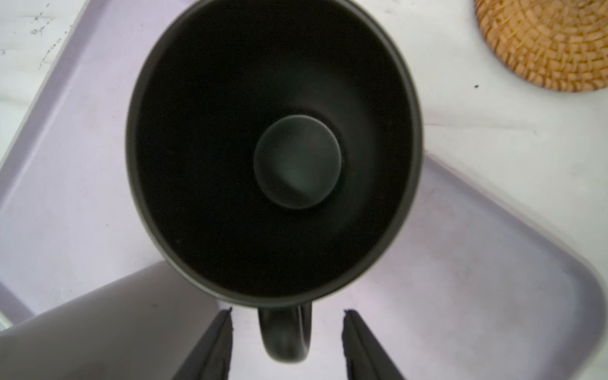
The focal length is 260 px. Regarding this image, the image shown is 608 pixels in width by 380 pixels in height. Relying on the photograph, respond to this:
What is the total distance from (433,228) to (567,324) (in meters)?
0.089

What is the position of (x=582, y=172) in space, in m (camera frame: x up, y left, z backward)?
(0.010, -0.165, -0.164)

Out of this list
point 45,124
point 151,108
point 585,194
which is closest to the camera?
point 151,108

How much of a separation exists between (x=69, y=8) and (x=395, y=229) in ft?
0.928

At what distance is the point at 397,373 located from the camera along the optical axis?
6.9cm

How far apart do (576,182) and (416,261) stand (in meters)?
0.102

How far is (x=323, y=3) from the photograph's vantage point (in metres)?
0.072

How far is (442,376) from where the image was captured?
0.172 meters

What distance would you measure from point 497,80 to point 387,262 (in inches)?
4.95

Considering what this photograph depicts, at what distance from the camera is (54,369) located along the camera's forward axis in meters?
0.071

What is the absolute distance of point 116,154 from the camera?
0.185 m

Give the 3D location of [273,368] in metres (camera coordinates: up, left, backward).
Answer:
(-0.116, 0.022, -0.181)

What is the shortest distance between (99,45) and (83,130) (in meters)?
0.062

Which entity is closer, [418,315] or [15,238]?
[418,315]

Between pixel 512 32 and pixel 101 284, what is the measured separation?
32.2cm

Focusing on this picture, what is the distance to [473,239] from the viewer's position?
0.549ft

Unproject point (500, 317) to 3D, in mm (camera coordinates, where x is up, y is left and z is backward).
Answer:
(-72, -119, -168)

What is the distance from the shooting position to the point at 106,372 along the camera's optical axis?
8.3cm

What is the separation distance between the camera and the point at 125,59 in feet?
0.598

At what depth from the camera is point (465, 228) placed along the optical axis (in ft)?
0.549

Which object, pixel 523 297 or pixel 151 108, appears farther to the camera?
pixel 523 297

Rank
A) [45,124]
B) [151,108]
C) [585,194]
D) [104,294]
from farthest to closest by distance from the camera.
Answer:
1. [45,124]
2. [585,194]
3. [104,294]
4. [151,108]
